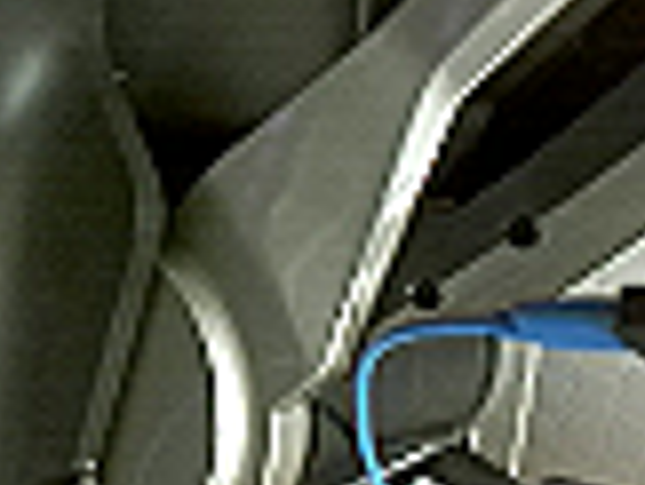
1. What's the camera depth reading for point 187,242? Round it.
about 9 inches
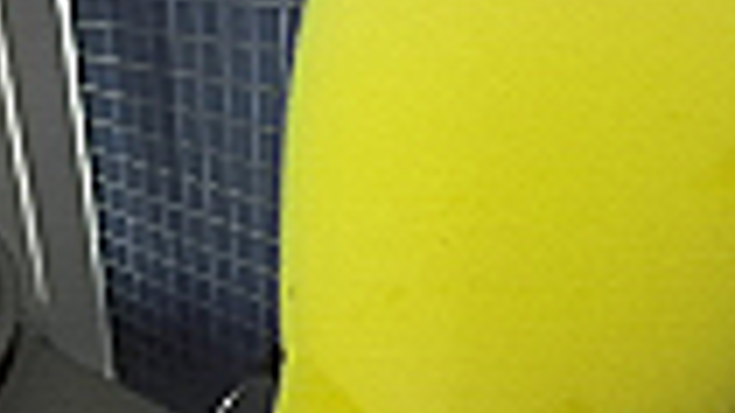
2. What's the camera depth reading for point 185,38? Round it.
about 36 inches
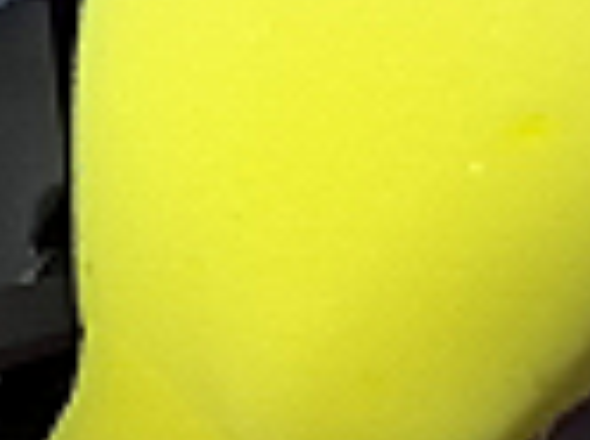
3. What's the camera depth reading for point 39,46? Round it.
about 20 inches
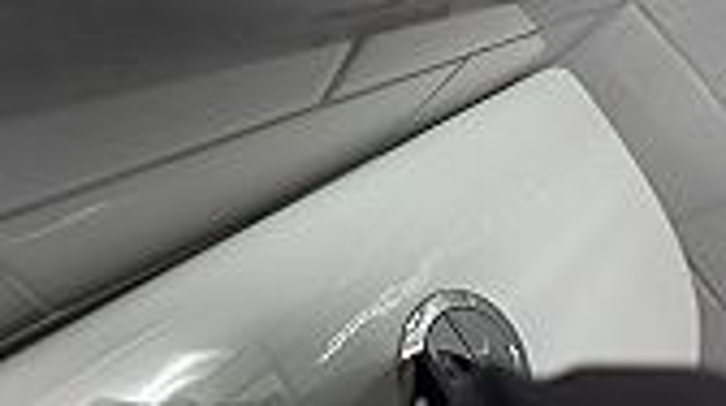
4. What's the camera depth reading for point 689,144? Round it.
about 11 inches
